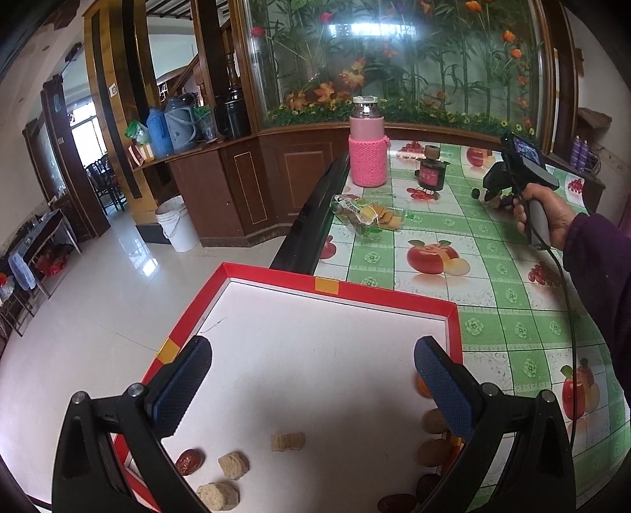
direct distance the red-rimmed white tray near column 276, row 276–the snack bag near column 367, row 215: 15.2cm
range to pixel column 238, row 365: 20.4cm
the pink-sleeved bottle near column 368, row 146 distance from lens: 40.6cm
nearest pick (the dark jar near column 430, row 170, the snack bag near column 367, row 215): the snack bag
the red-rimmed white tray near column 276, row 276 camera distance: 25.7cm
